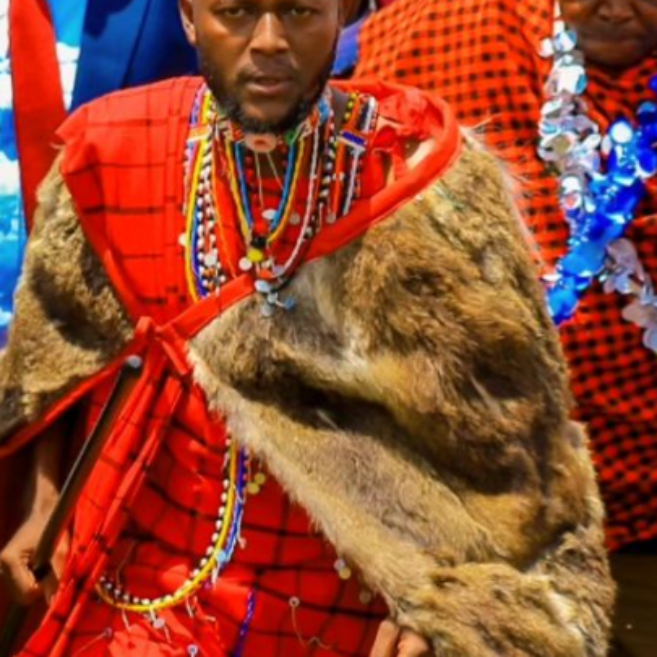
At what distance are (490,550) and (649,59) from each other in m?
2.60

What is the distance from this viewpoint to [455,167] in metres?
11.9

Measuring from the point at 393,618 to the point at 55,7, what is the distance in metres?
2.51

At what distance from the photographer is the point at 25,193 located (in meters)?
13.3

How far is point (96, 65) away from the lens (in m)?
13.4

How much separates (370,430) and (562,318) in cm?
245

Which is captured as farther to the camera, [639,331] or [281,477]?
[639,331]

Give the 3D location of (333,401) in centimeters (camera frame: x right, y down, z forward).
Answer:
(1, 14, 1169)

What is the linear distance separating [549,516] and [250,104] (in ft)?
3.20

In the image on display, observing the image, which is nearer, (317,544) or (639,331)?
(317,544)

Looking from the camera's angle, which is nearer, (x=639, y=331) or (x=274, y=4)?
(x=274, y=4)

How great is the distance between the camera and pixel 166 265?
11.9m

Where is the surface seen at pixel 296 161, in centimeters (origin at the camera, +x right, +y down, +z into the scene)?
(-6, -31, 1172)

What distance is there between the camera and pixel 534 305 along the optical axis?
470 inches

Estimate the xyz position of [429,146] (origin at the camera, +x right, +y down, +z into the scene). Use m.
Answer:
(0.19, -0.34, 11.94)

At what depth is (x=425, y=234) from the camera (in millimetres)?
11665

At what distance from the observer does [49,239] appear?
1210 cm

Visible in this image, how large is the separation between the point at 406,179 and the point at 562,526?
0.74 meters

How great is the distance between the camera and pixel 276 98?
11.7 metres

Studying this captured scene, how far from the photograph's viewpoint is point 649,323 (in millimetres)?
14245

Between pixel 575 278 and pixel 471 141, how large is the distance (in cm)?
195
